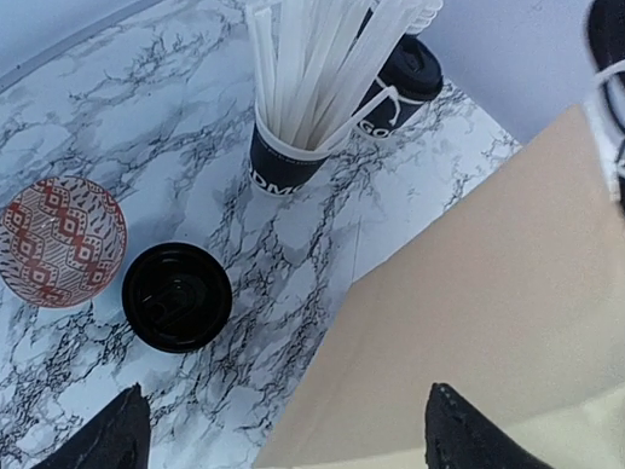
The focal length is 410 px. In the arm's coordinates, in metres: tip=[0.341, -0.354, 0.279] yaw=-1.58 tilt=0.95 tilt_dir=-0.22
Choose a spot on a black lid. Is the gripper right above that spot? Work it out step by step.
Black lid: pixel (177, 294)
Where the gripper would land: (203, 401)
Gap right in the picture ≈ -0.028 m
Gap up in the picture ≈ 0.089 m
Picture right, in the arm's axes = (cos(yaw), sin(yaw)) = (cos(-1.58), sin(-1.58)) = (-0.009, -1.000)
Picture up, in the arm's axes = (-sin(yaw), cos(yaw)) = (1.000, -0.009)
Move = gap right × picture right + gap up × picture up = -0.028 × (-0.009, -1.000) + 0.089 × (1.000, -0.009) = (0.089, 0.027) m
Goal = tip + move = (0.341, -0.354) + (0.089, 0.027) = (0.430, -0.327) m
Distance to move = √(0.089² + 0.027²) = 0.093 m
Lined up (within 0.02 m)? 0.093 ≥ 0.02, so no
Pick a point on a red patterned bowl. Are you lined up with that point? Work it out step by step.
Red patterned bowl: pixel (62, 236)
Where the gripper would land: (203, 401)
Gap right in the picture ≈ -0.143 m
Gap up in the picture ≈ 0.136 m
Picture right, in the arm's axes = (cos(yaw), sin(yaw)) = (cos(-1.58), sin(-1.58)) = (-0.009, -1.000)
Picture up, in the arm's axes = (-sin(yaw), cos(yaw)) = (1.000, -0.009)
Move = gap right × picture right + gap up × picture up = -0.143 × (-0.009, -1.000) + 0.136 × (1.000, -0.009) = (0.137, 0.142) m
Goal = tip + move = (0.341, -0.354) + (0.137, 0.142) = (0.478, -0.212) m
Distance to move = √(0.137² + 0.142²) = 0.197 m
Lined up (within 0.02 m)? 0.197 ≥ 0.02, so no
